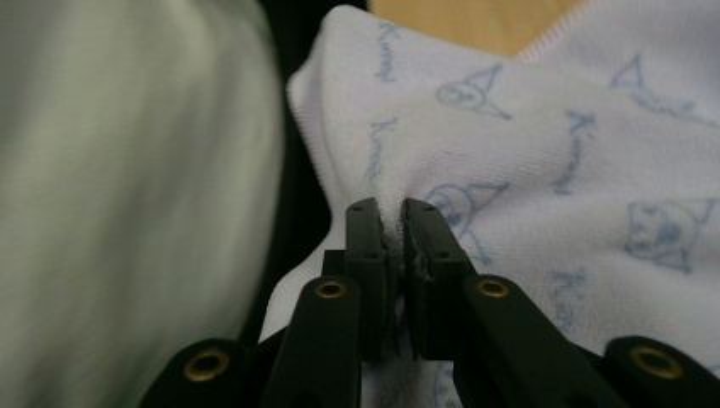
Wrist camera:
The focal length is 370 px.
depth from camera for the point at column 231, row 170 About 16.5 cm.
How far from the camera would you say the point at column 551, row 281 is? About 10.8 cm.
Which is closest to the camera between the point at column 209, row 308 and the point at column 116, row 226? The point at column 116, row 226.
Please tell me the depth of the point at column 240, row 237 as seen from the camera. About 16.4 cm.
